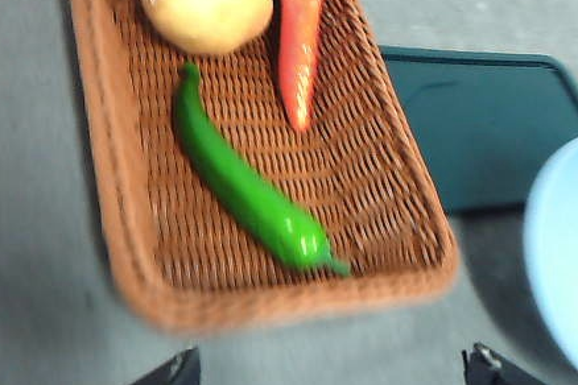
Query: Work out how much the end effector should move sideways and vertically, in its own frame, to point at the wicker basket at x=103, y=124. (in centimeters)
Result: The gripper should go 12.0 centimeters left and 2.1 centimeters up.
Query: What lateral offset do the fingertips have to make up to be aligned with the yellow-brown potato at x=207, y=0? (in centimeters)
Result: Should be 7.9 centimeters left.
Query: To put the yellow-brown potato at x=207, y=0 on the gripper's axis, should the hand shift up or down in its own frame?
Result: You'd move up.
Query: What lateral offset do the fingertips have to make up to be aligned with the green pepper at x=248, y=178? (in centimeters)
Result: Should be 5.1 centimeters left.
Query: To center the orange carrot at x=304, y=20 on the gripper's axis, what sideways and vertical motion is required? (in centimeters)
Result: It's 2.2 centimeters left and 7.2 centimeters up.
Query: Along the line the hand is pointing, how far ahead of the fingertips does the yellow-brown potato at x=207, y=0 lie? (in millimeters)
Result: I'd say 284 millimeters.
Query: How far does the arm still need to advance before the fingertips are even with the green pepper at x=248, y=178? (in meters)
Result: 0.230 meters along the approach axis.
